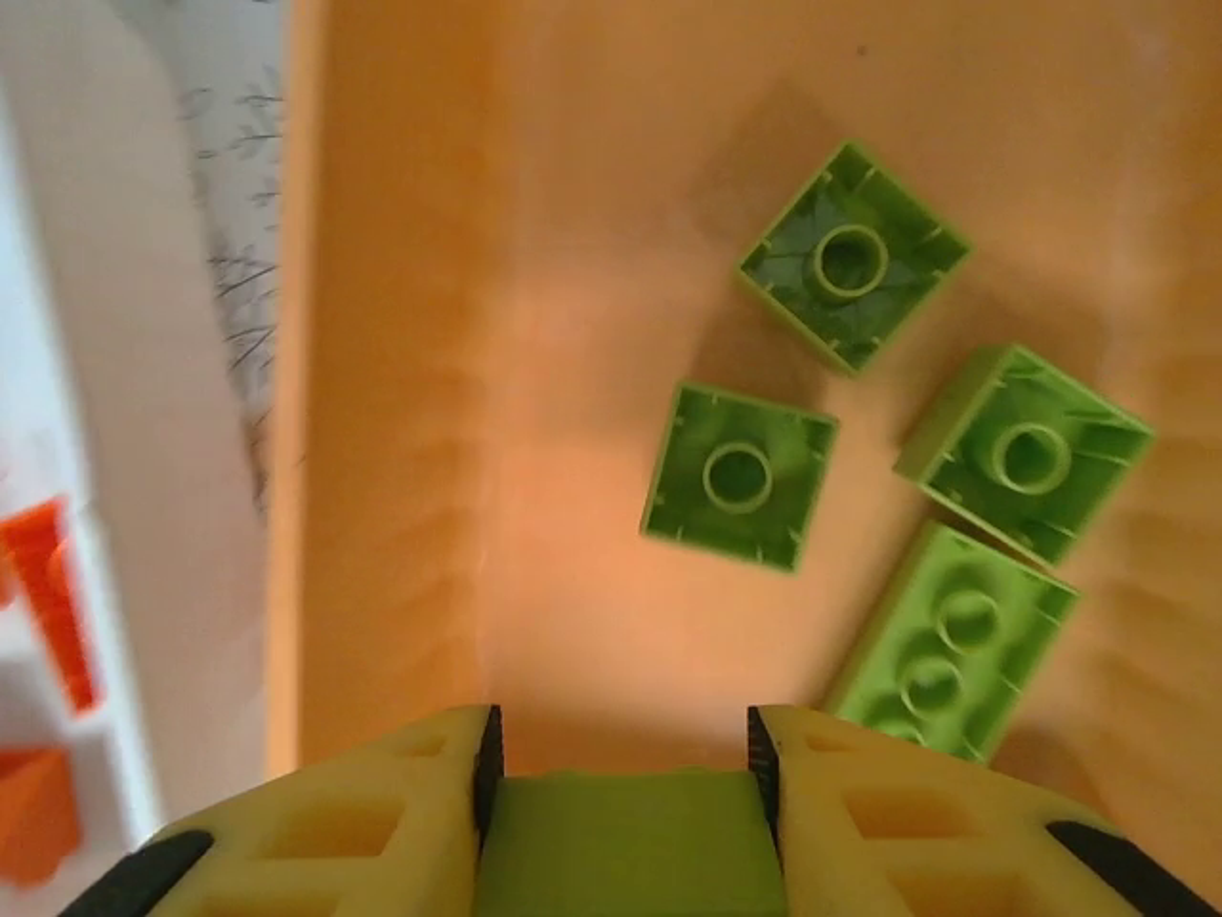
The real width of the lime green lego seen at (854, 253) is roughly 3 cm.
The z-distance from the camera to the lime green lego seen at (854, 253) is 14 cm.
